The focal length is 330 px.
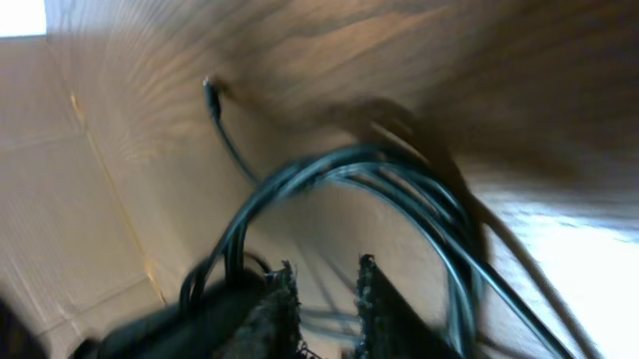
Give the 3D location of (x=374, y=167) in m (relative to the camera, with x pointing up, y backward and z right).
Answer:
(0.004, -0.130, 0.023)

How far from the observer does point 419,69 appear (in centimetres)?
10.8

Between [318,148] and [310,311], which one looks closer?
[318,148]

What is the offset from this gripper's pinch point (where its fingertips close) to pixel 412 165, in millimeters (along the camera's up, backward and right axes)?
(40, -27, 36)

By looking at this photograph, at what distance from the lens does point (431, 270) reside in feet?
0.446

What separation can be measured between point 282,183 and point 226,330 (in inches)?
2.94

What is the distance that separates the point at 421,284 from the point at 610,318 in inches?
2.50

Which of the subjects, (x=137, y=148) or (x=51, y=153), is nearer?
(x=137, y=148)

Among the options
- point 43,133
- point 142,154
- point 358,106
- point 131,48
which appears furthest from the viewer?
point 43,133

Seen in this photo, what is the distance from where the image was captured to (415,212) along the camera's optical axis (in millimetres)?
123

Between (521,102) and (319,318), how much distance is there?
19.1 cm

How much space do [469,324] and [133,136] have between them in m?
0.454

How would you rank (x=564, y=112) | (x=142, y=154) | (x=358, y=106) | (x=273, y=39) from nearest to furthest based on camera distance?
(x=564, y=112)
(x=358, y=106)
(x=273, y=39)
(x=142, y=154)

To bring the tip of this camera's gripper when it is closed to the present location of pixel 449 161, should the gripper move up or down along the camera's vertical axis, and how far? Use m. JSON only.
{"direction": "up", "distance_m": 0.041}

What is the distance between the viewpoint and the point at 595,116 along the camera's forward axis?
3.10 inches

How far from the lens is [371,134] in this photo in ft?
0.436

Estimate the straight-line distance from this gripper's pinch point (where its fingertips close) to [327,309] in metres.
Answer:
0.130

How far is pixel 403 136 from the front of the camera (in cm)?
12.1

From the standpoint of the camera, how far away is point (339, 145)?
149mm

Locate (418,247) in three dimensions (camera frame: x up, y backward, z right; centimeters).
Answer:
(-2.9, -13.6, 4.3)

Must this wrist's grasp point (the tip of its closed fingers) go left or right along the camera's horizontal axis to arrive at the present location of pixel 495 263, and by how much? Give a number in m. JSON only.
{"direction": "right", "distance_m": 0.063}

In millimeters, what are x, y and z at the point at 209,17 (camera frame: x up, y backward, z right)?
(96, -192, -64)

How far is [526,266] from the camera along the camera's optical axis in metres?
0.105

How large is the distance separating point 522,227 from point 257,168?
156 mm

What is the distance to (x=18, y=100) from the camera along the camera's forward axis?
0.668 meters

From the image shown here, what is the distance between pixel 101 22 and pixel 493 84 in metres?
0.421

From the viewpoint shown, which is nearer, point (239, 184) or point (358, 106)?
point (358, 106)
